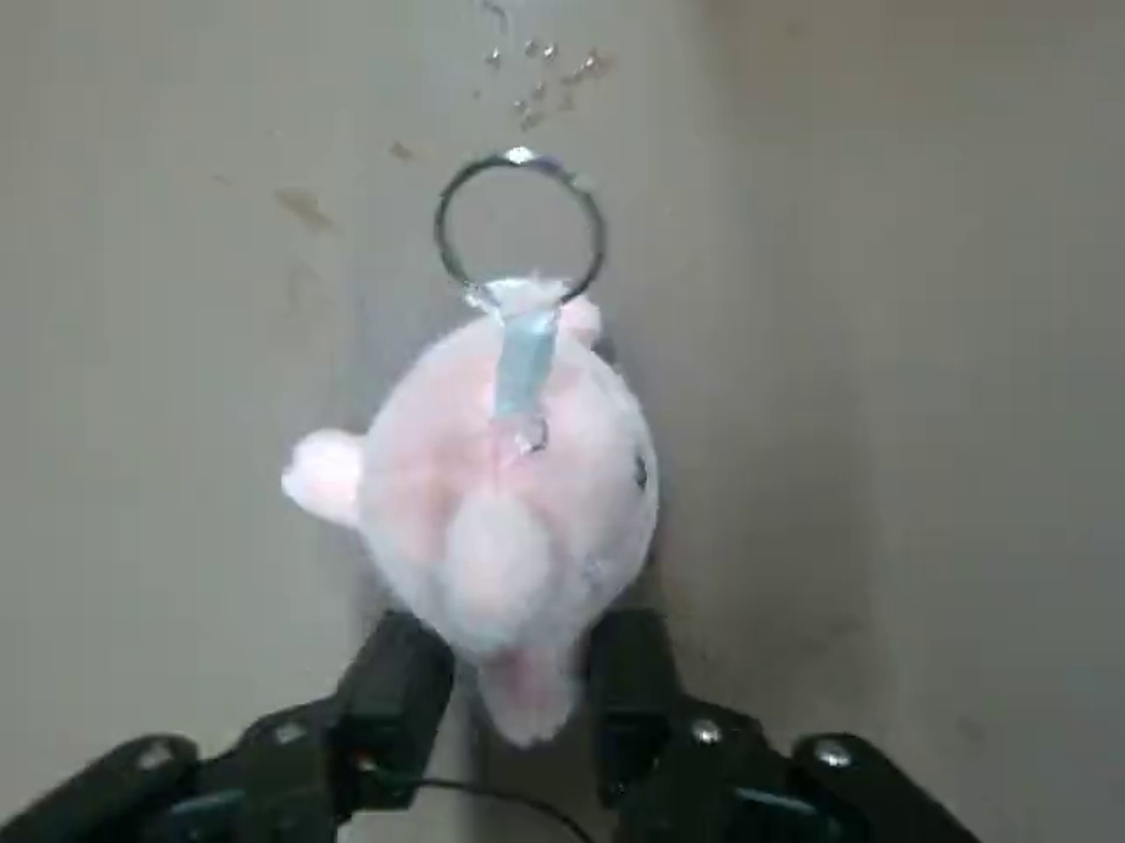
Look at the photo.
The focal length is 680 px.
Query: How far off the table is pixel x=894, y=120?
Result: 0.000m
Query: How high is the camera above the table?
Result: 0.208m
